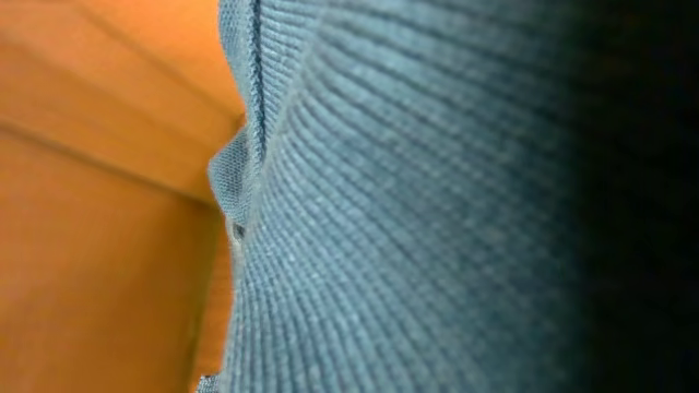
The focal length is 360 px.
**Question:** Range to the point at 165,248? Use a full sentence.
**Answer:** The picture puts the point at 165,248 at a depth of 35.7 centimetres.

**Question:** Say which is nearer to the lens: the point at 86,95 or the point at 163,301. Use a full sentence.
**Answer:** Measured from the camera, the closer of the point at 86,95 and the point at 163,301 is the point at 86,95.

**Question:** What's the distance from my viewpoint to the point at 121,134? Use a full sentence.
**Answer:** From the viewpoint of this photo, the point at 121,134 is 32.4 centimetres away.

**Question:** Looking at this photo, what's the depth of the point at 144,191? Use a full sentence.
**Answer:** Looking through the camera, the point at 144,191 is about 34.2 centimetres away.

**Question:** Estimate how far from the lens the point at 196,369 is. Use a full sentence.
**Answer:** The distance between the camera and the point at 196,369 comes out to 35.8 centimetres.

